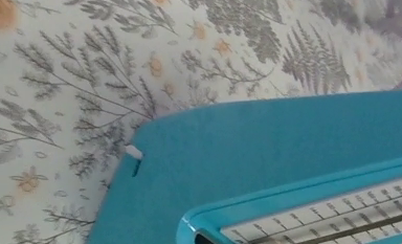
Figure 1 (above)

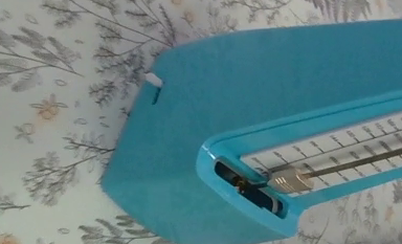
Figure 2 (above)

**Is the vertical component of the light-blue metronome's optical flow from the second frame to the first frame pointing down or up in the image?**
down

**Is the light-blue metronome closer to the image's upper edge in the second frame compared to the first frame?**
yes

